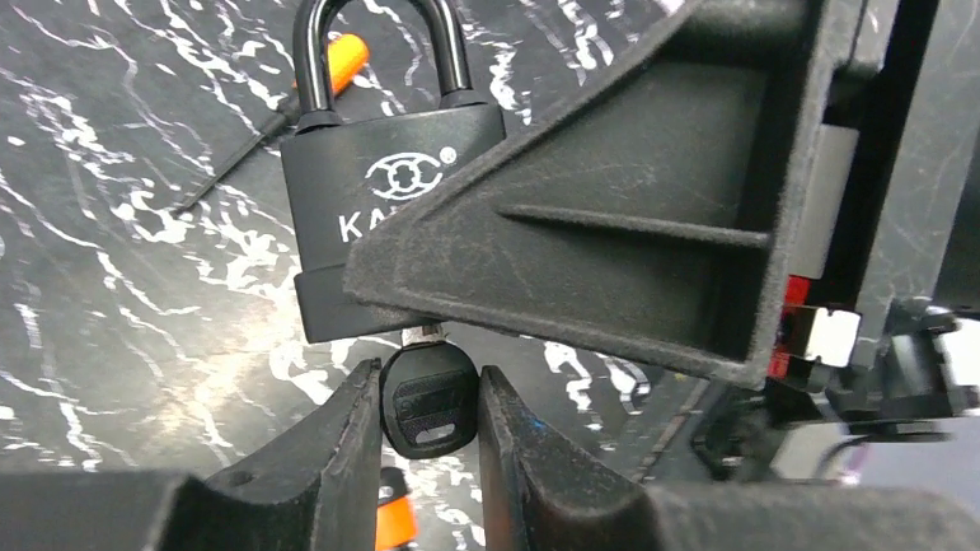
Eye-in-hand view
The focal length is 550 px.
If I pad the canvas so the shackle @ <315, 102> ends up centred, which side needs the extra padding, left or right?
Left.
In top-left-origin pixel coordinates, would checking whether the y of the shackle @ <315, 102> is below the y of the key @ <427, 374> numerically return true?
Yes.
